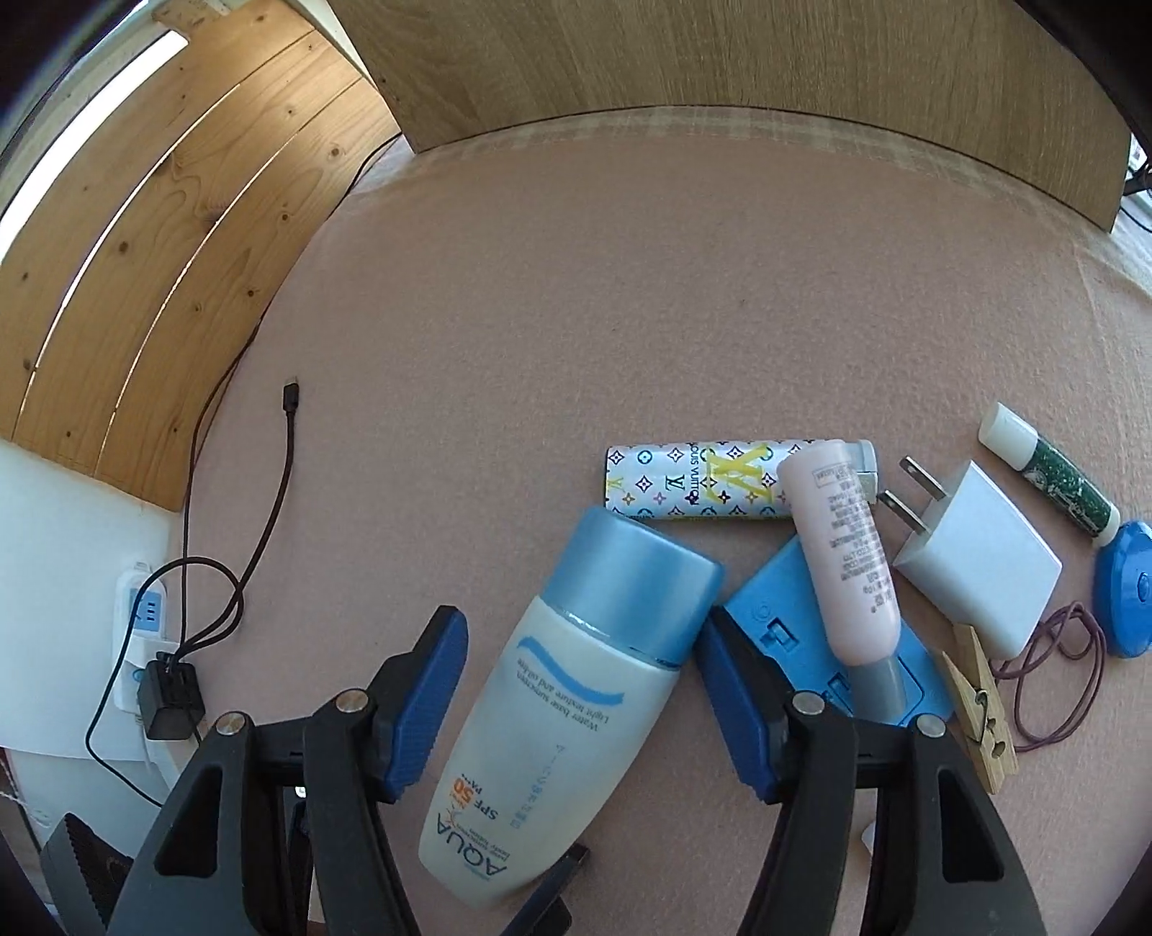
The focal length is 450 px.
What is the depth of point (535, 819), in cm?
9.7
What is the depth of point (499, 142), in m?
0.239
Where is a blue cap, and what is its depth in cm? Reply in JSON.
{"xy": [633, 577], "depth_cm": 10.2}
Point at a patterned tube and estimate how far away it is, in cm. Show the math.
Pixel: (698, 478)
Edge pixels: (710, 442), (712, 516)
Apparent size = √((712 − 710)² + (516 − 442)²) = 74 px
Real size ≈ 2.2 cm
Distance from the camera = focal length × real size ÷ apparent size = 450 × 2.2 ÷ 74 = 13.4 cm
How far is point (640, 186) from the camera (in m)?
0.178
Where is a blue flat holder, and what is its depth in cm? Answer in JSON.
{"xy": [785, 613], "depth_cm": 10.8}
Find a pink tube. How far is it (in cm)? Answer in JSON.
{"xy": [846, 555], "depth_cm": 8.9}
